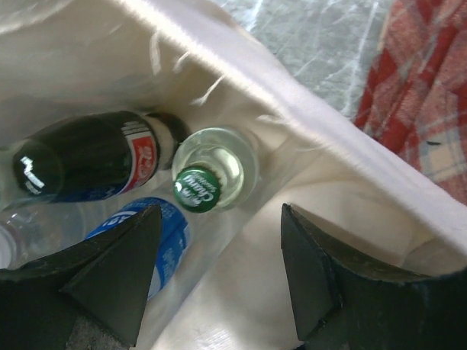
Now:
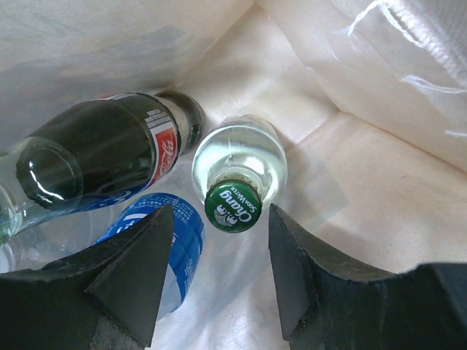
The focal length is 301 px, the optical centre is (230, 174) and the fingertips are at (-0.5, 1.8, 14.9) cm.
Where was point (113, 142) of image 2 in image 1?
[92, 145]
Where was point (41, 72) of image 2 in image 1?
[39, 99]
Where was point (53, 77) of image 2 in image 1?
[49, 102]
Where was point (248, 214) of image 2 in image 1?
[209, 194]
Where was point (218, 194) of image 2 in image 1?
[183, 178]
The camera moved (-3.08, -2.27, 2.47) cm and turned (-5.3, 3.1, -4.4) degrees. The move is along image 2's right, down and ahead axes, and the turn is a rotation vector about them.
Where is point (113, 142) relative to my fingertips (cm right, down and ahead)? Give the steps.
Same point in image 1: (92, 145)
Lens distortion: small
Corrected for the turn = (92, 145) rotated by (5.3, -3.1, 4.4) degrees = (73, 104)
Parallax in x = 73 - 113 = -40 px
Pixels from centre = 73 - 230 = -157 px
Depth = (focal length * move right - pixels from centre * move ahead) / parallax = (301 * (-3.08) - (-157) * 2.47) / (-40) = (-927.08 - (-387.79)) / (-40) = -539.29 / (-40) = 13.5 cm
Right of the camera = (x - centre x) * depth / focal length = (113 - 230) * 13.5 / 301 = -5.2 cm
Down from the camera = (y - centre y) * depth / focal length = (142 - 174) * 13.5 / 301 = -1.4 cm
Offset = (right, down, depth) - fingertips = (-5.2, -1.4, 13.5) - (-0.5, 1.8, 14.9) = (-4.7, -3.2, -1.4) cm
Is that point where the fingertips would close? no
